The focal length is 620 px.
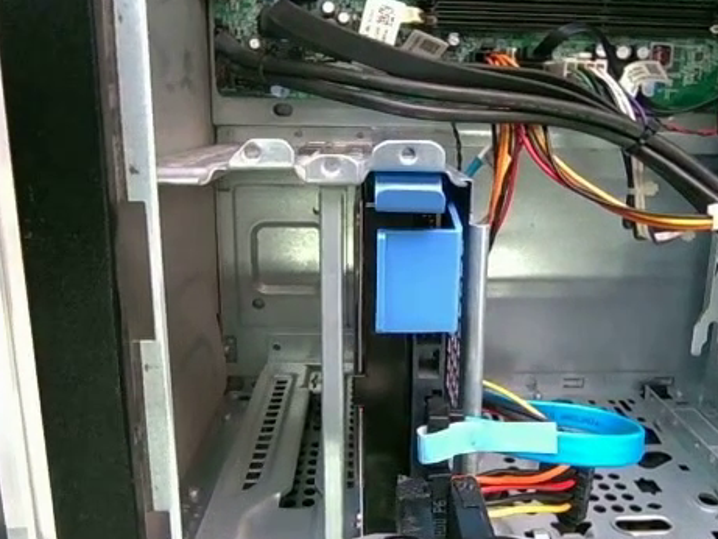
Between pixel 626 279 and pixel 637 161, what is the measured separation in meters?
0.10

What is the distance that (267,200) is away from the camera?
0.993 feet

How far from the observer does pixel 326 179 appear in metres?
0.14

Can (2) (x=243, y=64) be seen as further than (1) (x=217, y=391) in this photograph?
No

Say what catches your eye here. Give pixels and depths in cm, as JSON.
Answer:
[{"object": "disk", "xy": [416, 273], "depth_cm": 15.1}, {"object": "drive cage", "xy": [276, 254], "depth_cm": 30.9}]

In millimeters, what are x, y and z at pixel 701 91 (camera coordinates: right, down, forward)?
(160, -83, 273)

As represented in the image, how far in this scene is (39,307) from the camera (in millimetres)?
136

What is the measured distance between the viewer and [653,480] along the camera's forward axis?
0.821 ft

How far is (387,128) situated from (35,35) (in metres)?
0.18

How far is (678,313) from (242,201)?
0.23 metres

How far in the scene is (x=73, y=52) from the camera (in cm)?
12.3

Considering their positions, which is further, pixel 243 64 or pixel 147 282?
pixel 243 64

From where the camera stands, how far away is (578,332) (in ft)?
1.06

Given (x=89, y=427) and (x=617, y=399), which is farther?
(x=617, y=399)

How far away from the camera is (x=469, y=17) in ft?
0.85

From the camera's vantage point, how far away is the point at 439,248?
0.15 m

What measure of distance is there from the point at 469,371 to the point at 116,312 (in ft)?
0.29

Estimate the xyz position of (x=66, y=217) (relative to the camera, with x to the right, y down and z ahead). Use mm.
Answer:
(-61, -11, 131)
